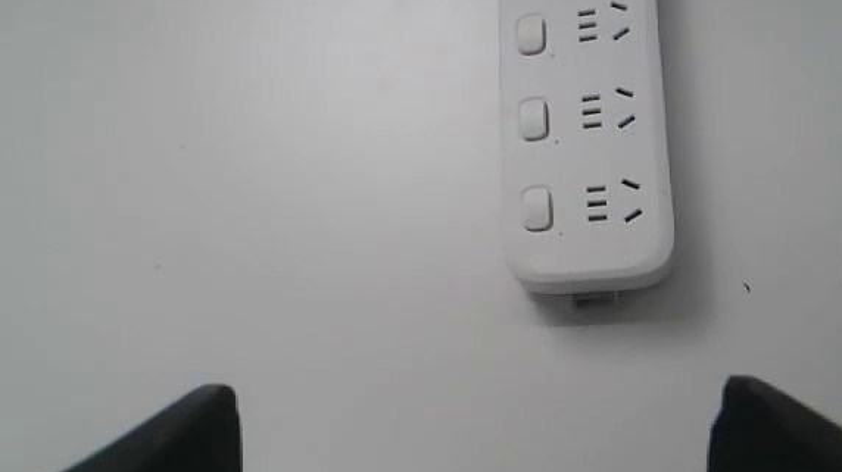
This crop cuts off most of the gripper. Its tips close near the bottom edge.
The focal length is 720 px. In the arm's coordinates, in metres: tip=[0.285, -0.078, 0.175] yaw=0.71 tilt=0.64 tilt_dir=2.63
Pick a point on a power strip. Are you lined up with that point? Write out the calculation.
Power strip: at (586, 169)
Spot straight below the gripper: (585, 450)
Gap right in the picture: about 0.007 m
Gap up in the picture: about 0.115 m
Picture right, in the arm's axes = (cos(yaw), sin(yaw)) = (cos(0.71), sin(0.71)) = (0.758, 0.652)
Picture up, in the arm's axes = (-sin(yaw), cos(yaw)) = (-0.652, 0.758)
Move = gap right * picture right + gap up * picture up = 0.007 * (0.758, 0.652) + 0.115 * (-0.652, 0.758) = (-0.070, 0.092) m
Goal = tip + move = (0.285, -0.078) + (-0.070, 0.092) = (0.215, 0.014) m
Length of the move = sqrt((-0.070)^2 + 0.092^2) = 0.116 m
Lined up (within 0.02 m)? 0.116 >= 0.02, so no
